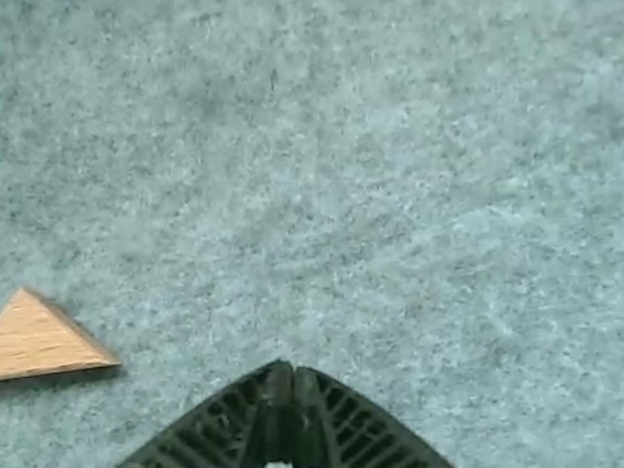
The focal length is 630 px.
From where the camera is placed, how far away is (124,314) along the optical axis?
184mm

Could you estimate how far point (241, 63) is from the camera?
0.195m

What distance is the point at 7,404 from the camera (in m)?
0.185

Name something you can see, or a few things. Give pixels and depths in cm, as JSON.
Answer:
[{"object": "small plain wooden triangle", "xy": [26, 340], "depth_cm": 17.7}]

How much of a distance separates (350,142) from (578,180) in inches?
2.52

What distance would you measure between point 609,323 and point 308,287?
0.264ft

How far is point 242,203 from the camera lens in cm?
18.6

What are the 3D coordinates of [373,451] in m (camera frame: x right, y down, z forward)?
(0.010, 0.035, 0.100)

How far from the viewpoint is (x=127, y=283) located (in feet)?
0.610

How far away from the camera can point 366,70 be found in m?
0.189

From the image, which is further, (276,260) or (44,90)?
(44,90)

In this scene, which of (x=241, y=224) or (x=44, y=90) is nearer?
(x=241, y=224)

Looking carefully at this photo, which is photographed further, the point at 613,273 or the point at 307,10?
the point at 307,10

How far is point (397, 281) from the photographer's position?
174 millimetres

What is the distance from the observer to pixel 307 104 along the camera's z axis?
189 mm

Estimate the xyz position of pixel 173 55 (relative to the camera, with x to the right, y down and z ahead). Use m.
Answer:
(-0.042, -0.055, 0.200)

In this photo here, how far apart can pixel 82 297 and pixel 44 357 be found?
0.021 meters

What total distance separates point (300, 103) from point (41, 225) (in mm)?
86
